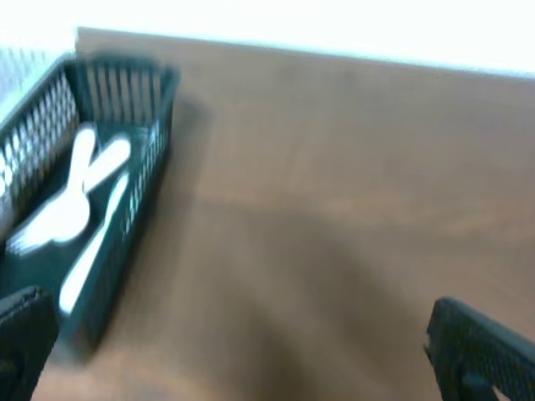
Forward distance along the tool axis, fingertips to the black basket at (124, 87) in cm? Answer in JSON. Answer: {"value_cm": 34.9}
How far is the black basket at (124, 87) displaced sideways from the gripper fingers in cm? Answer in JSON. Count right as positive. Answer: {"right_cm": -12.3}
